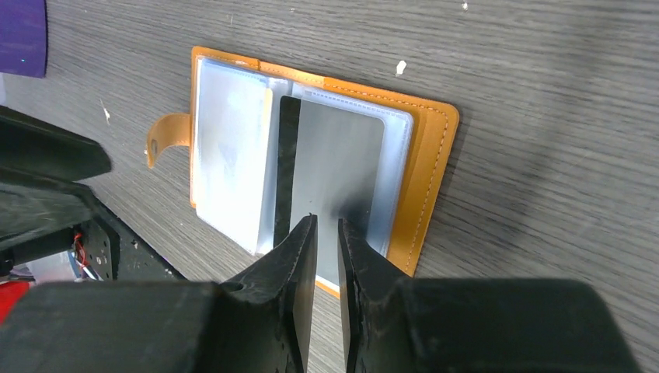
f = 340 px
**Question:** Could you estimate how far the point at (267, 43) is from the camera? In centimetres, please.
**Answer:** Its depth is about 16.7cm.

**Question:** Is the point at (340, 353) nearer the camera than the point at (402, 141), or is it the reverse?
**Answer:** Looks like the point at (402, 141).

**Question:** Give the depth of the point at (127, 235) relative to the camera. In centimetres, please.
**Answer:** It's roughly 32.1cm from the lens.

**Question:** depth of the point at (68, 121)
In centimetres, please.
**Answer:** Depth: 35.2cm.

